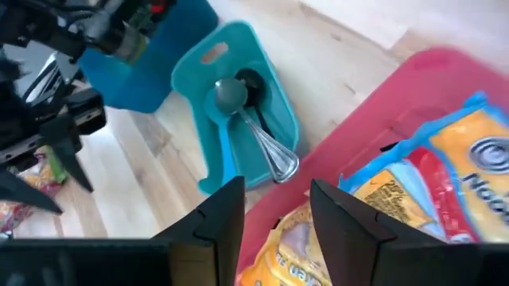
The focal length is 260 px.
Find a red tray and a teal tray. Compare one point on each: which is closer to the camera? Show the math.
Red tray: at (425, 91), depth ≈ 16.5 cm
Teal tray: at (195, 75), depth ≈ 28.6 cm
Comparison: 16.5 < 28.6
Answer: red tray
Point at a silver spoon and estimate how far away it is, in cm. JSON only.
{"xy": [281, 158], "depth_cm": 18.2}
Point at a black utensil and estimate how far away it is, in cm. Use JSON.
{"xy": [248, 75], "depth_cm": 28.5}
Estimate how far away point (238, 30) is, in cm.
25.2
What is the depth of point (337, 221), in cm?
7.7
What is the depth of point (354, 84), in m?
0.238
